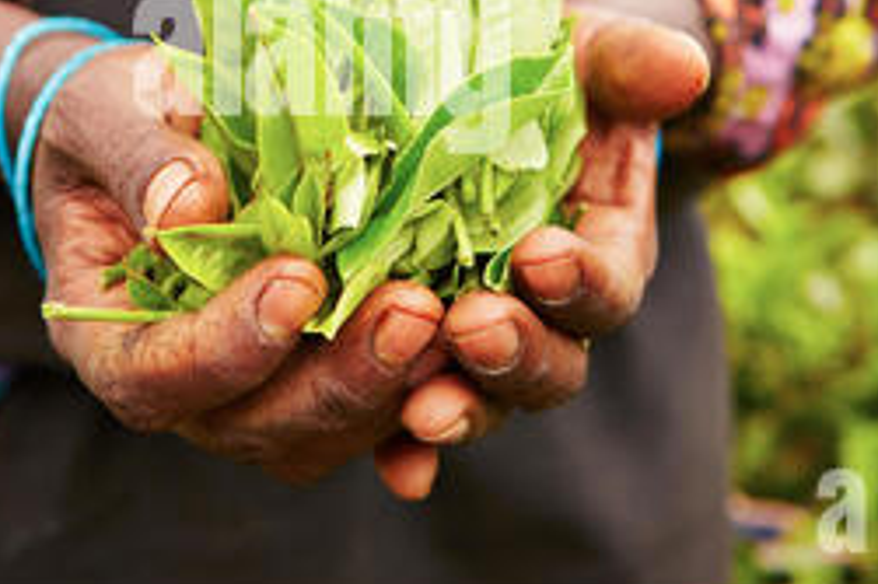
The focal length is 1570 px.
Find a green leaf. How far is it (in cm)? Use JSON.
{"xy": [425, 176], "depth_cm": 41.1}
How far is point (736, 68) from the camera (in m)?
0.523
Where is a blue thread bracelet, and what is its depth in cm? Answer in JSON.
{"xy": [33, 145], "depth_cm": 45.5}
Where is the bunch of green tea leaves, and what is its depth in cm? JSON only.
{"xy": [369, 54], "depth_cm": 42.3}
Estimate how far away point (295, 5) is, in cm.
41.2
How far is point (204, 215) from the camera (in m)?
0.402
